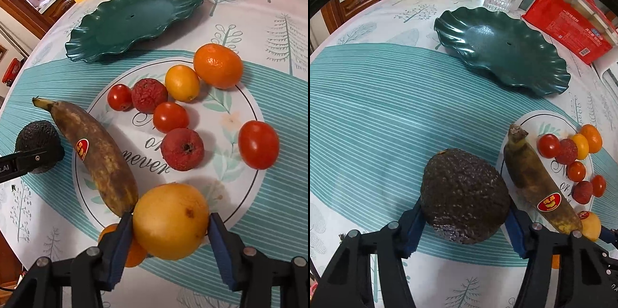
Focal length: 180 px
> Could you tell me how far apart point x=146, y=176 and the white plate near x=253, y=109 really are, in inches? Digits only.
4.5
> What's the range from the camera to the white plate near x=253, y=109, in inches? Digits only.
5.5
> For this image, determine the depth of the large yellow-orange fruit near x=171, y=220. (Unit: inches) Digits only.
3.8
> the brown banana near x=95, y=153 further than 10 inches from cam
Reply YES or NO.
NO
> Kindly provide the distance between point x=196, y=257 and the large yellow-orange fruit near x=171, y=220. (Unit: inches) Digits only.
2.3
